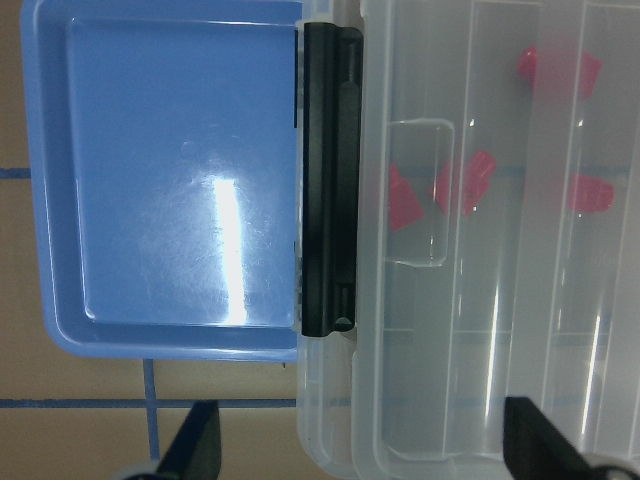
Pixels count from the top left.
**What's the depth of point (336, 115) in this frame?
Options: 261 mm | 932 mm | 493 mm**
261 mm

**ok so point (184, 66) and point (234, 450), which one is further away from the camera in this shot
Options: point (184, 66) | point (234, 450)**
point (234, 450)

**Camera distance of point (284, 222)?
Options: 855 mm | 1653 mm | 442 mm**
442 mm

